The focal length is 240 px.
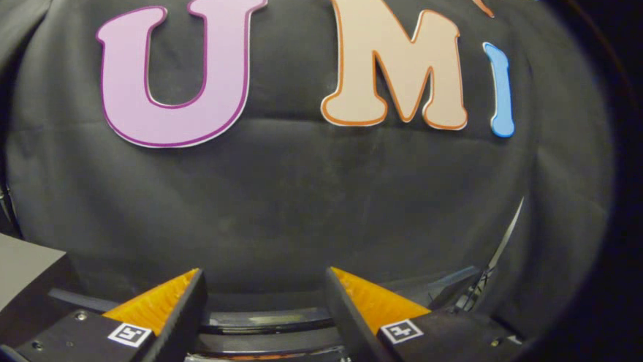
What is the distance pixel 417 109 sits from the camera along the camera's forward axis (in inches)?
15.02

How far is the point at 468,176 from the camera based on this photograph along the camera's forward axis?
47.1cm

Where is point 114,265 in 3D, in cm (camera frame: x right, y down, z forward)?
(-40.7, 20.5, 32.0)

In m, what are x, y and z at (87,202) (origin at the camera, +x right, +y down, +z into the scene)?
(-0.418, 0.046, 0.277)

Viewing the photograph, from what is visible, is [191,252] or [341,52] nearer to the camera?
[341,52]

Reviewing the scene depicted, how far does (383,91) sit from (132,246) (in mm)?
540

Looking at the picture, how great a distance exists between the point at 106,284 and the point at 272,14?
696 millimetres

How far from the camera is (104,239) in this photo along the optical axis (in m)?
0.30

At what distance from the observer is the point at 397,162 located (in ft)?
1.32

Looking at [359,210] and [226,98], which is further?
[359,210]

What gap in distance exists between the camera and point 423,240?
0.47 meters

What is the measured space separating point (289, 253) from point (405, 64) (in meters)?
0.42

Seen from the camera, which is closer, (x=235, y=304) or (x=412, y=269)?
(x=235, y=304)

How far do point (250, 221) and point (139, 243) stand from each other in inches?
8.57

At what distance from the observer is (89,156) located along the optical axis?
26.2 centimetres

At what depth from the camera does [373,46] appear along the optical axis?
1.039 ft

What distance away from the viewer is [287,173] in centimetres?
35.7
